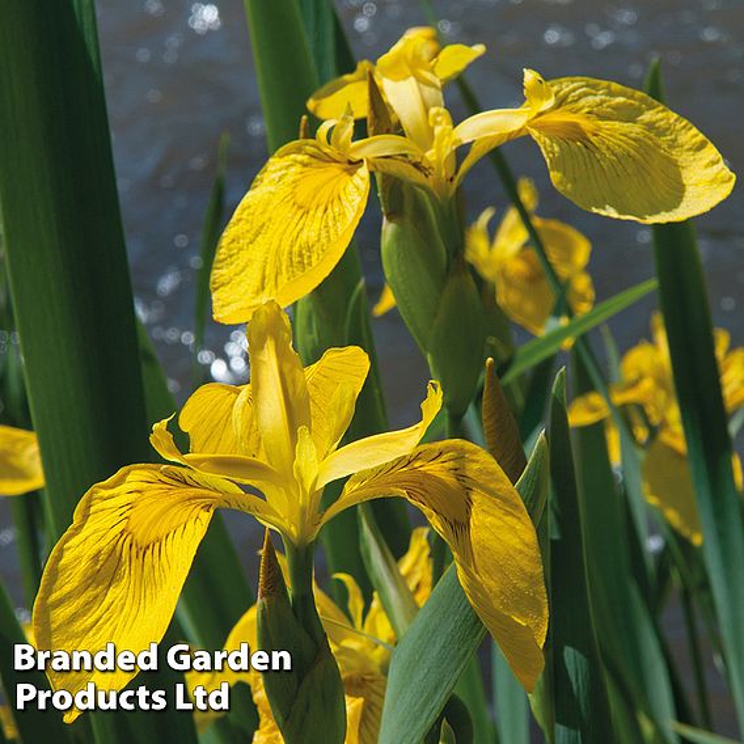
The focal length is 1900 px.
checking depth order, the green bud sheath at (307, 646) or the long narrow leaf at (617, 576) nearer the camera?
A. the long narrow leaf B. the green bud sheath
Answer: B.
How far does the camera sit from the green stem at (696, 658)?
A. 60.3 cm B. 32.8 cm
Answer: A.
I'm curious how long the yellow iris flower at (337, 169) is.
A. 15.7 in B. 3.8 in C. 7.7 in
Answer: B.
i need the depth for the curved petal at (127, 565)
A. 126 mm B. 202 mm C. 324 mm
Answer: C.
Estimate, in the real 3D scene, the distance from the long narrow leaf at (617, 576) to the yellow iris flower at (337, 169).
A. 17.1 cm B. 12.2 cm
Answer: A.
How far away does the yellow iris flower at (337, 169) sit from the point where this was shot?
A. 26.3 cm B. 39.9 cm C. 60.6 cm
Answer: B.
